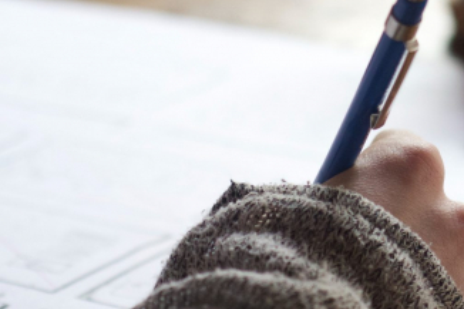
Q1. need distance the stack of paper at column 133, row 163 to the pen barrel at column 363, row 107
I need it in mm. Number only.
A1. 148

Q2. Depth reading at the blue pen at column 380, row 76, in mm? Number only.
A2. 419

Q3. Estimate the distance that separates the blue pen at column 380, row 76 and the pen clip at column 396, row 86. I need it in mm. Number only.
A3. 6

